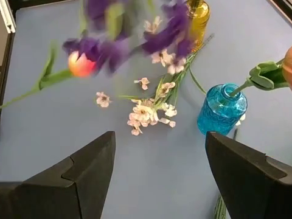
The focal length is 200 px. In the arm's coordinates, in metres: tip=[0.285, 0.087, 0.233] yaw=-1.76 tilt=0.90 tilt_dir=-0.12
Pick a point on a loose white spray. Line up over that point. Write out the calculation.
Loose white spray: pixel (151, 109)
Spot straight below the gripper: (168, 197)
Offset right in the image ≈ -0.024 m
Offset up in the image ≈ 0.144 m
Image right, in the arm's axes = (cos(yaw), sin(yaw)) = (cos(-1.76), sin(-1.76)) = (-0.188, -0.982)
Image up, in the arm's axes = (-sin(yaw), cos(yaw)) = (0.982, -0.188)
Move = offset right × image right + offset up × image up = -0.024 × (-0.188, -0.982) + 0.144 × (0.982, -0.188) = (0.146, -0.004) m
Target = tip + move = (0.285, 0.087) + (0.146, -0.004) = (0.431, 0.083) m
Length of the move = √(0.146² + (-0.004)²) = 0.146 m
Lined up to begin with (within 0.02 m)? 0.146 ≥ 0.02, so no
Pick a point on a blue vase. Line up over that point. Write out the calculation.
Blue vase: pixel (221, 109)
Spot straight below the gripper: (168, 197)
Offset right in the image ≈ 0.086 m
Offset up in the image ≈ 0.110 m
Image right, in the arm's axes = (cos(yaw), sin(yaw)) = (cos(-1.76), sin(-1.76)) = (-0.188, -0.982)
Image up, in the arm's axes = (-sin(yaw), cos(yaw)) = (0.982, -0.188)
Move = offset right × image right + offset up × image up = 0.086 × (-0.188, -0.982) + 0.110 × (0.982, -0.188) = (0.092, -0.105) m
Target = tip + move = (0.285, 0.087) + (0.092, -0.105) = (0.377, -0.018) m
Length of the move = √(0.092² + (-0.105)²) = 0.140 m
Lined up to begin with (within 0.02 m)? 0.140 ≥ 0.02, so no
